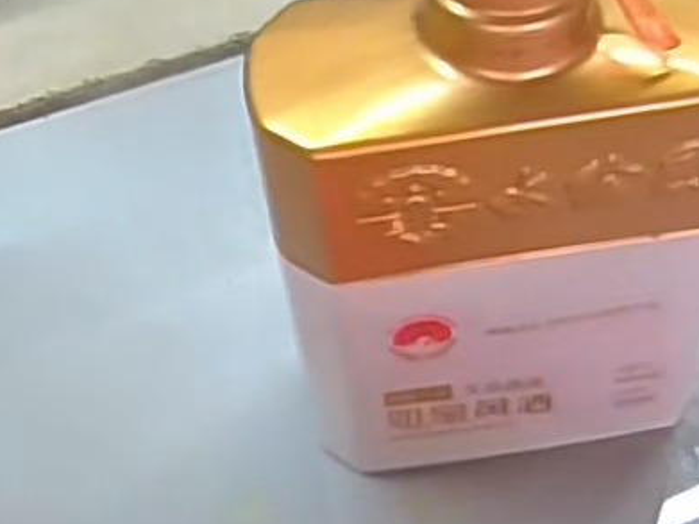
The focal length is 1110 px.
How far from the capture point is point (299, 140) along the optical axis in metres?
0.224

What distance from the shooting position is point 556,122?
8.85 inches

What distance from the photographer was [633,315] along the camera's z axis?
0.279 meters

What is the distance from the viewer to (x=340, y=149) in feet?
0.734

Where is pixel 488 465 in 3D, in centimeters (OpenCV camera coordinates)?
(3.9, 5.7, 32.8)

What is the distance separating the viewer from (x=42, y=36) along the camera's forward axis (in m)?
0.443

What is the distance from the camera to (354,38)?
9.39 inches

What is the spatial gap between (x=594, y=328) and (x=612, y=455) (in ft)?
0.204

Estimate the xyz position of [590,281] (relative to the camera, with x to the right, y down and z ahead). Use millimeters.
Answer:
(57, 4, 267)

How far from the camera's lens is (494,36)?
0.221m

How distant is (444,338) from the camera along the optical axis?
0.905ft

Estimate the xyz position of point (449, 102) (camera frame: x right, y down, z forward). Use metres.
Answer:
(0.020, -0.033, 0.223)

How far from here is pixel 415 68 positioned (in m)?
0.229
